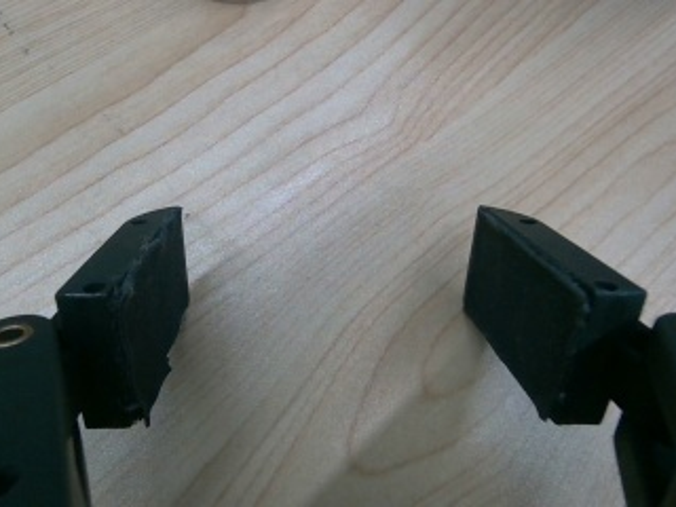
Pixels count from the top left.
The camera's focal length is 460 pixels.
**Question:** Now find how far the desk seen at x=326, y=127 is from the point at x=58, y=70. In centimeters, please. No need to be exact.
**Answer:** The 3D distance between the point at x=58, y=70 and the desk seen at x=326, y=127 comes to 8 cm.

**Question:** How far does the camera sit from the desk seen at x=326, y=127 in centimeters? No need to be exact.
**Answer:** The estimated depth of the desk seen at x=326, y=127 from the camera is 13 cm.

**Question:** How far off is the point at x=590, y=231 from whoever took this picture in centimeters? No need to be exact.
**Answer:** Measured from the camera, the point at x=590, y=231 is 12 cm away.

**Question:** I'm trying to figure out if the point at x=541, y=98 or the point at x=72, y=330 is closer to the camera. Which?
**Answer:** In this photo, of the point at x=541, y=98 and the point at x=72, y=330, the one closer to the camera is the point at x=72, y=330.

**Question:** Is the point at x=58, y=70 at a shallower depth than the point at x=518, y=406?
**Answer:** no

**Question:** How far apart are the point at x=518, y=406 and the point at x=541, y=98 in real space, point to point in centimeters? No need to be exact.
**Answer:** The point at x=518, y=406 and the point at x=541, y=98 are 9 cm apart.

